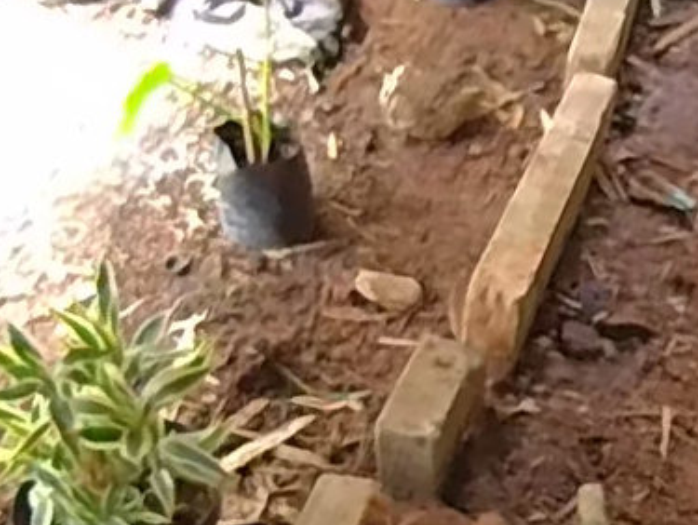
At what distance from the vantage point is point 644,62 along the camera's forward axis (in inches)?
75.45

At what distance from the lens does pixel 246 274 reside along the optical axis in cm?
157.0

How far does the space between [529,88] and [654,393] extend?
78.2cm

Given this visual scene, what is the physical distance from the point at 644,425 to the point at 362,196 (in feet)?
2.099

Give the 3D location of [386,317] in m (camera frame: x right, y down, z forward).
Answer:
(0.054, 0.079, 1.488)

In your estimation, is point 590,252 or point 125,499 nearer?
point 125,499

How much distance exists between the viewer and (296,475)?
4.181 ft

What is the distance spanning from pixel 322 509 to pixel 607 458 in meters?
0.386

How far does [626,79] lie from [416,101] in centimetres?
40.9

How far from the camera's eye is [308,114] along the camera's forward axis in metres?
1.888

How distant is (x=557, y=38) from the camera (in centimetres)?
206.1

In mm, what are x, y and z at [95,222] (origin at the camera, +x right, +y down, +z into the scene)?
(-395, -61, 1666)

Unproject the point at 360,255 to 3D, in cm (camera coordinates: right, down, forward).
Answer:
(1.8, -0.9, 158.5)

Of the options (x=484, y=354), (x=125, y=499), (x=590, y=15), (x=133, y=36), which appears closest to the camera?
(x=125, y=499)

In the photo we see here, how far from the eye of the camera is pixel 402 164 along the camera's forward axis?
1784 millimetres

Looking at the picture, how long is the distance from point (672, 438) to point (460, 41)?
3.489 ft

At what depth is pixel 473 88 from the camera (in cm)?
191.9

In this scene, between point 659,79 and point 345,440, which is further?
point 659,79

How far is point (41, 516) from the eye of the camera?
40.42 inches

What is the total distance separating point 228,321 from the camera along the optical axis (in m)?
1.474

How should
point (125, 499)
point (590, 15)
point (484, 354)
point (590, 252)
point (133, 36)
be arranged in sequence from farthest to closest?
1. point (133, 36)
2. point (590, 15)
3. point (590, 252)
4. point (484, 354)
5. point (125, 499)

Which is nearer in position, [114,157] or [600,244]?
[600,244]

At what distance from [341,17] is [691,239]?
2.924ft
